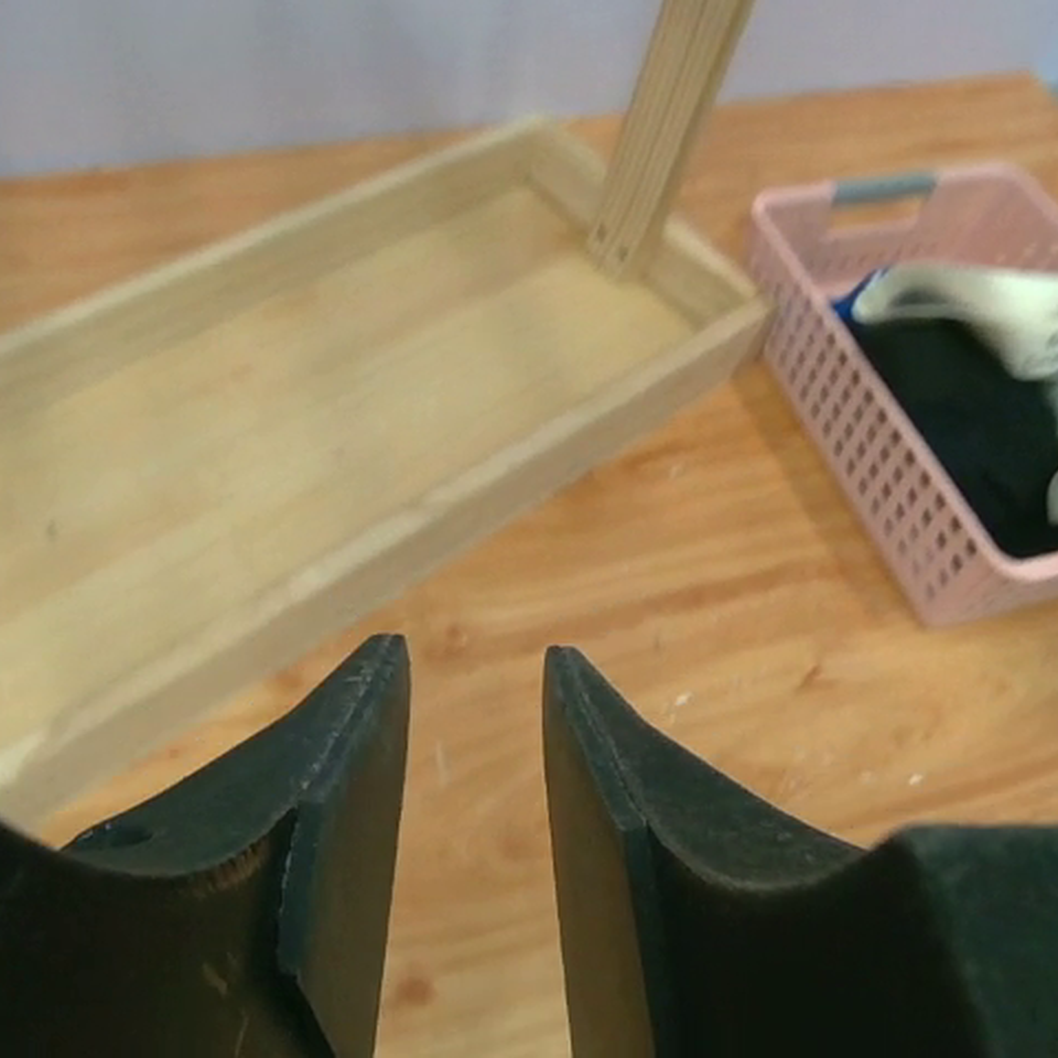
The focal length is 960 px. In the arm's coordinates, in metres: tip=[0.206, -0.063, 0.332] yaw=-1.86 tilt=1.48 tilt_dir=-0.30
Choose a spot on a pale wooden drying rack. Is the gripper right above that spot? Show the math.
Pale wooden drying rack: at (23, 552)
Going straight down, the gripper lands at: (410, 1002)
Error right in the image ≈ -0.217 m
Error up in the image ≈ 0.209 m
Image right, in the arm's axes = (cos(yaw), sin(yaw)) = (cos(-1.86), sin(-1.86)) = (-0.285, -0.958)
Image up, in the arm's axes = (-sin(yaw), cos(yaw)) = (0.958, -0.285)
Move = error right × image right + error up × image up = -0.217 × (-0.285, -0.958) + 0.209 × (0.958, -0.285) = (0.262, 0.148) m
Target = tip + move = (0.206, -0.063) + (0.262, 0.148) = (0.468, 0.085) m
Distance to move = √(0.262² + 0.148²) = 0.301 m
Lined up (within 0.02 m)? 0.301 ≥ 0.02, so no
